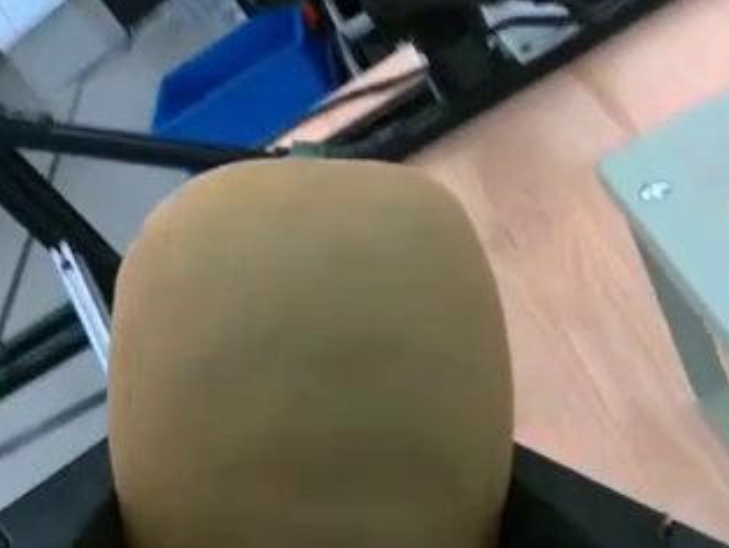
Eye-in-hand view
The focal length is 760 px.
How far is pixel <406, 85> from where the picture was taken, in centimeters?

69.5 cm

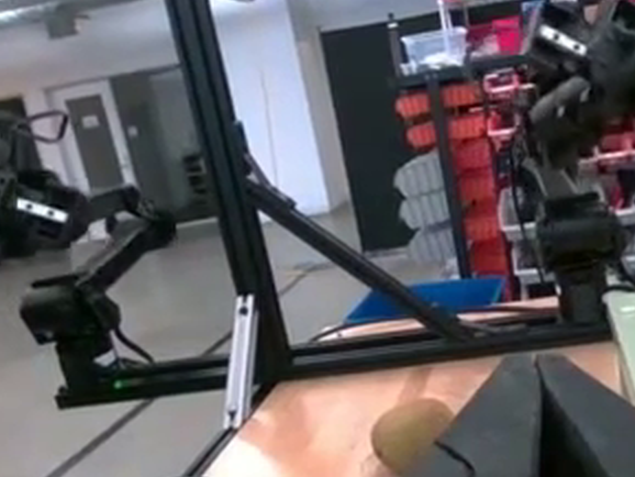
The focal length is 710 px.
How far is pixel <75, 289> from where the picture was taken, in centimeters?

87.9 cm

